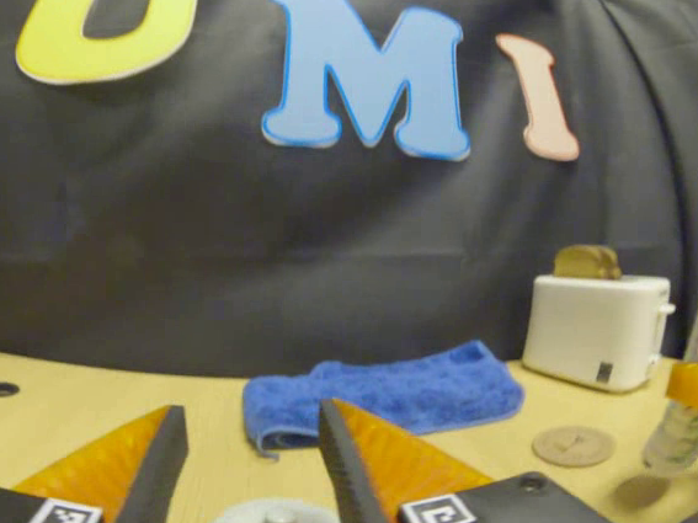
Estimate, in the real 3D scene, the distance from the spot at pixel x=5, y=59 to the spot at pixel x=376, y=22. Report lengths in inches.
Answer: Roughly 26.9 in in a straight line.
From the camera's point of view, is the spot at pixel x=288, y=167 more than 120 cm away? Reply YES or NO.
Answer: NO
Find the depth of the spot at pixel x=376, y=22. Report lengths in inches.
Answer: Estimated at 24.7 in.
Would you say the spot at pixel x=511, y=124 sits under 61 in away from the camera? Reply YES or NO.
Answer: YES
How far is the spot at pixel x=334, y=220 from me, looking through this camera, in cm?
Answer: Depth: 64.4 cm.
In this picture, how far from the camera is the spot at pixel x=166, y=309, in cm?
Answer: Roughly 57.7 cm from the viewpoint.
